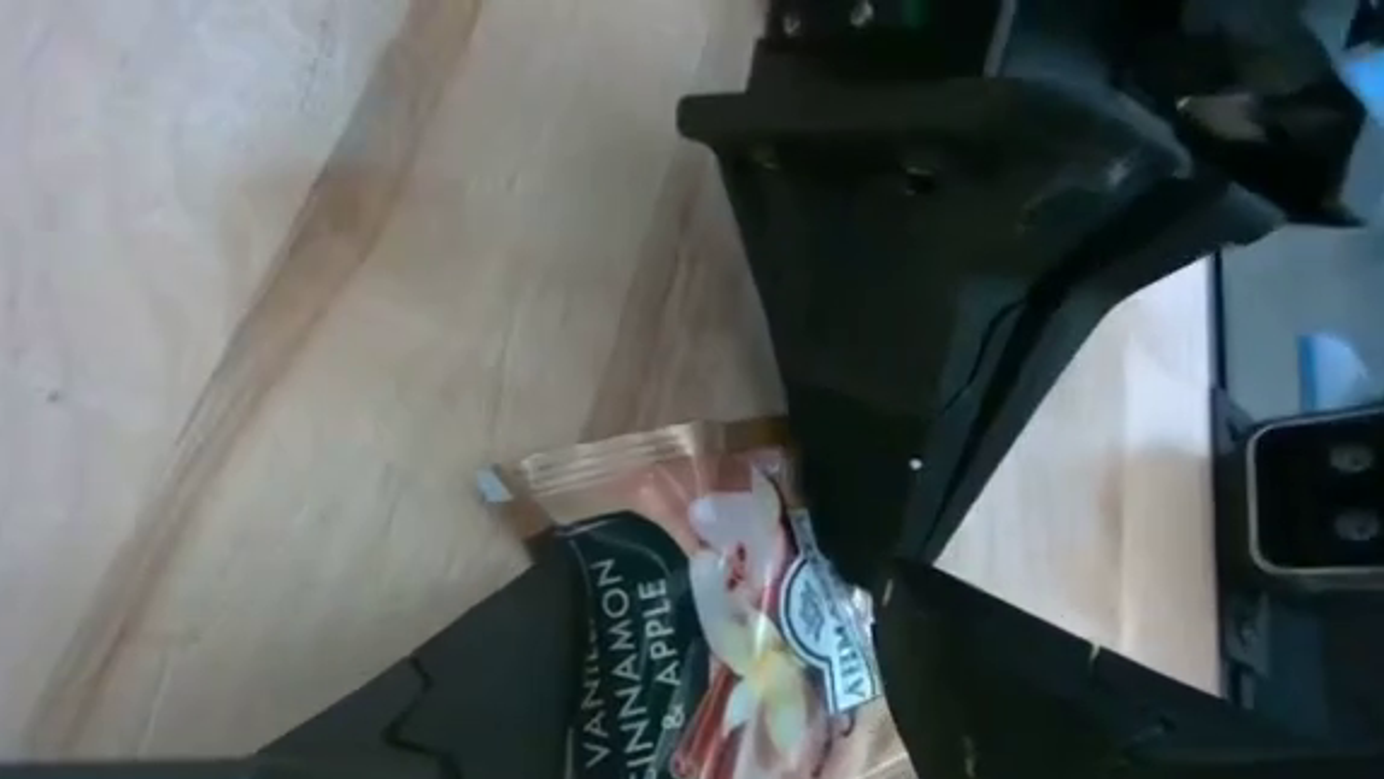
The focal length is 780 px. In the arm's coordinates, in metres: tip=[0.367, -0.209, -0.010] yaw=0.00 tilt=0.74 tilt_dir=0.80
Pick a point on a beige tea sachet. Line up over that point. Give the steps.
Beige tea sachet: at (695, 664)
Going straight down, the gripper lands at: (715, 579)
Offset right in the image ~ -0.008 m
Offset up in the image ~ -0.010 m
Image right, in the arm's axes = (cos(yaw), sin(yaw)) = (cos(0.00), sin(0.00)) = (1.000, 0.000)
Image up, in the arm's axes = (-sin(yaw), cos(yaw)) = (0.000, 1.000)
Move = offset right * image right + offset up * image up = -0.008 * (1.000, 0.000) + (-0.010) * (0.000, 1.000) = (-0.008, -0.010) m
Target = tip + move = (0.367, -0.209) + (-0.008, -0.010) = (0.359, -0.219) m
Distance to move = sqrt((-0.008)**2 + (-0.010)**2) = 0.013 m
Lined up before moving (within 0.02 m)? 0.013 < 0.02, so yes
